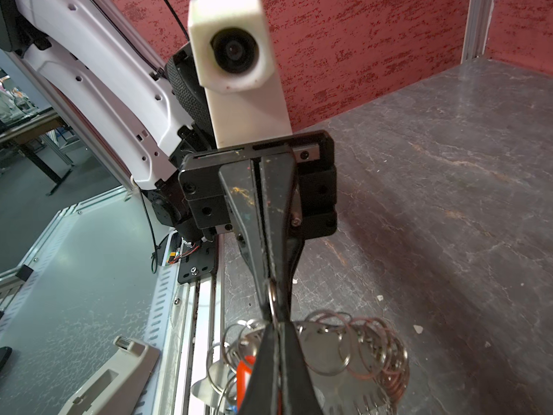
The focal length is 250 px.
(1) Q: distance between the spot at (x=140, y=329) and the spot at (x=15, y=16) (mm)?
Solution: 394 mm
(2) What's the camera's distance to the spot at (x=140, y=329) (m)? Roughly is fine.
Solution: 0.40 m
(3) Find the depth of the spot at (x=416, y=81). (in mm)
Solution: 699 mm
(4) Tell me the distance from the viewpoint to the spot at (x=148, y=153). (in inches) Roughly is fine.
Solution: 14 in
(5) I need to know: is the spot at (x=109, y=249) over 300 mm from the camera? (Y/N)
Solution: Y
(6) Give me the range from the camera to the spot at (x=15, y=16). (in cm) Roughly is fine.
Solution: 24 cm
